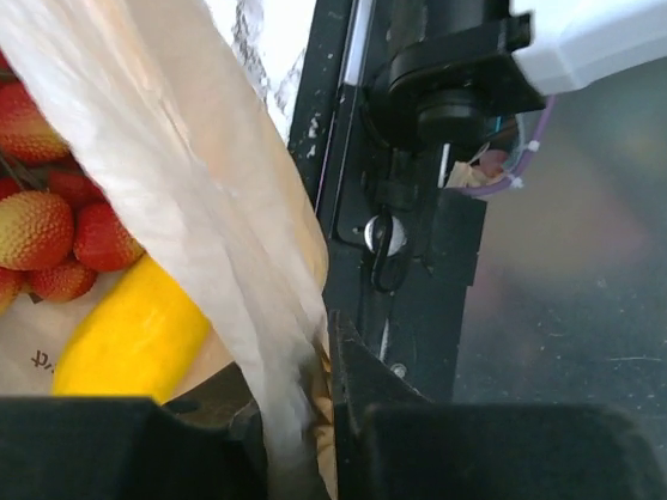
Prompt: Where in the image can you see a yellow oval fruit? Format: JSON
Response: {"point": [129, 334]}

Prompt: Farther one, pixel (x=171, y=263) or pixel (x=561, y=144)? Format: JSON
Response: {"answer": "pixel (x=561, y=144)"}

